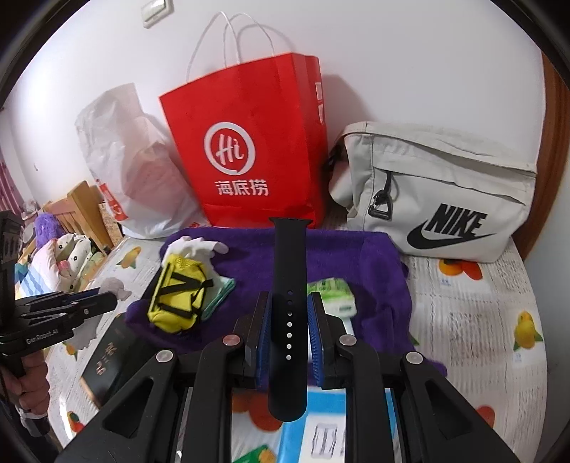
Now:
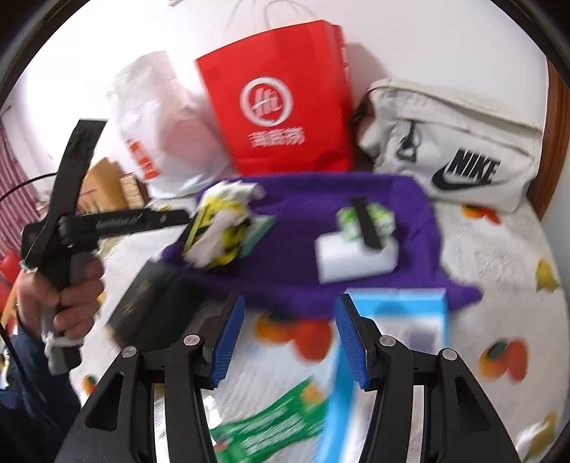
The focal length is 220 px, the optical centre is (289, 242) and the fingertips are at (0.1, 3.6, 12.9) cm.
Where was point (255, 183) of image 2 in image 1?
[215, 242]
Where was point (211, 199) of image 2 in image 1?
[173, 256]
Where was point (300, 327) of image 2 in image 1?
[254, 401]
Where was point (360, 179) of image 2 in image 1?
[328, 237]
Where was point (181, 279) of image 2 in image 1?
[146, 340]
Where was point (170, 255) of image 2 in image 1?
[135, 314]
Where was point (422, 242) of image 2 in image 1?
[389, 315]
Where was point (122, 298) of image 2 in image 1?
[94, 353]
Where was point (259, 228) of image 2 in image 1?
[219, 291]
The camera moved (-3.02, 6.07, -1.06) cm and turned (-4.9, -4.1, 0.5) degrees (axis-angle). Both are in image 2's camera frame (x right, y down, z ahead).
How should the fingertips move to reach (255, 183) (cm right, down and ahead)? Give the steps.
In image 1: (215, 242)
Lens distortion: small
Without the rotation = (215, 242) rotated by (4.9, 4.1, -0.5) degrees = (232, 224)
Shift in y = 224 - 183 = 41 px
Pixels from centre = 224 - 242 = -18 px
Depth = (focal length × move down - pixels from centre × move ahead) / shift = (220 × 6.07 - (-18) × (-1.06)) / 41 = (1335.4 - 19.08) / 41 = 1316.32 / 41 = 32.1 cm
Right of the camera ≈ -5.2 cm
Down from the camera ≈ -8.8 cm
From the fingertips = (right, down, depth) - fingertips = (-5.2, -8.8, 32.1) - (0.1, 3.6, 12.9) = (-5.3, -12.4, 19.2) cm
Is that point where the fingertips would close? no
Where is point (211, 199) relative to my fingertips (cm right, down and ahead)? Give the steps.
In image 1: (173, 256)
Lens distortion: too large to triangulate
Depth ≈ 30.8 cm
Right of the camera ≈ -11.6 cm
Down from the camera ≈ -6.3 cm
From the fingertips = (right, down, depth) - fingertips = (-11.6, -6.3, 30.8) - (0.1, 3.6, 12.9) = (-11.7, -9.9, 17.9) cm
Is that point where the fingertips would close? no
